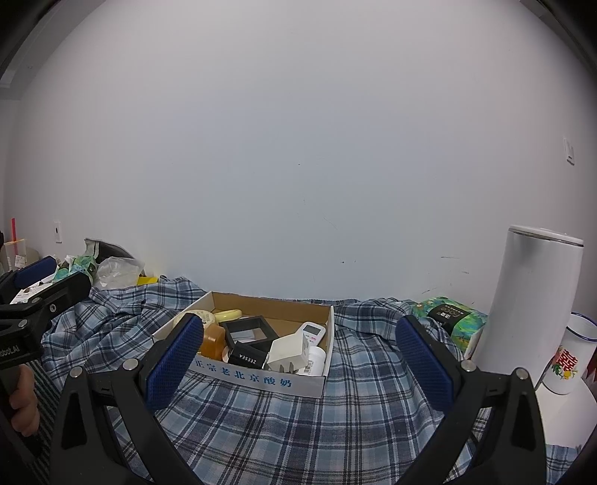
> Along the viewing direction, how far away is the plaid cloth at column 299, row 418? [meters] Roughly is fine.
Approx. 0.20 meters
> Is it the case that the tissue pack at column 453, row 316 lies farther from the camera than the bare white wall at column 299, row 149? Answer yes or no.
No
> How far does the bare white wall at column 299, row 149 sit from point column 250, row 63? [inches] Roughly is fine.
Approx. 10 inches
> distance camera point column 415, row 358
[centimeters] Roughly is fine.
Approx. 8 centimeters
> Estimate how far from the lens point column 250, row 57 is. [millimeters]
Approx. 391 millimeters
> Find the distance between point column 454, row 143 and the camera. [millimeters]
Approx. 396 millimeters
